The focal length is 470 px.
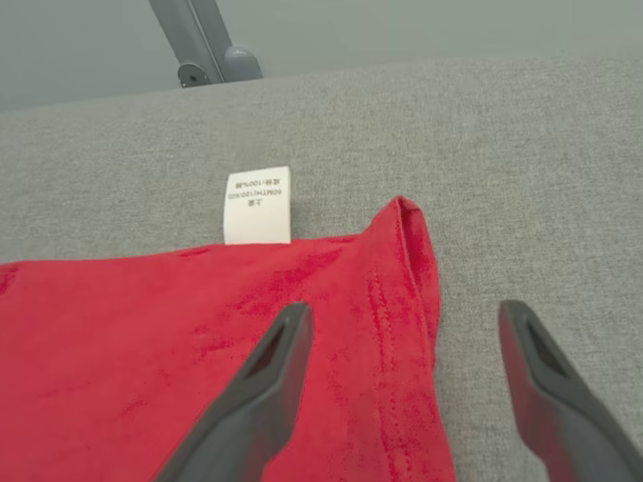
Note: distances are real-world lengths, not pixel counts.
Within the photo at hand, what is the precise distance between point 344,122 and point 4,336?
0.181m

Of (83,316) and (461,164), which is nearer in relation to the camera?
(83,316)

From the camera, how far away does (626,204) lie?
0.613ft

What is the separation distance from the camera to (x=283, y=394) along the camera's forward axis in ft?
0.278

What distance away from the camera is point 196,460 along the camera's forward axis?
0.068 metres

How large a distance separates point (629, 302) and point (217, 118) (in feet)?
0.771

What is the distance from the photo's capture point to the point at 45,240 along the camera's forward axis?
0.234 metres

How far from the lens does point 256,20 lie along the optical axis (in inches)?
23.32

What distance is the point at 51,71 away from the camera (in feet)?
2.157

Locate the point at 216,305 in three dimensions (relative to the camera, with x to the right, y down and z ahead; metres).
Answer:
(-0.038, 0.024, 0.181)

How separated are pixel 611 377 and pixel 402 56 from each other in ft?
1.743

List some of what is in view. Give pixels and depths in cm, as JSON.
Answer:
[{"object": "red hem", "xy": [398, 392], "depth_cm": 13.4}, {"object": "white care label", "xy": [257, 205], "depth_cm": 19.6}]

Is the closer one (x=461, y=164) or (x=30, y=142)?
(x=461, y=164)

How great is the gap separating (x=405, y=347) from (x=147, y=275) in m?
0.114

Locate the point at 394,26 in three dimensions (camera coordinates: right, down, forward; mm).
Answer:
(89, -255, 571)

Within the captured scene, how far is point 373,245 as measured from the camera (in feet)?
0.559

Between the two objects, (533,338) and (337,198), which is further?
(337,198)

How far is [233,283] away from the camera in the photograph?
18.5cm
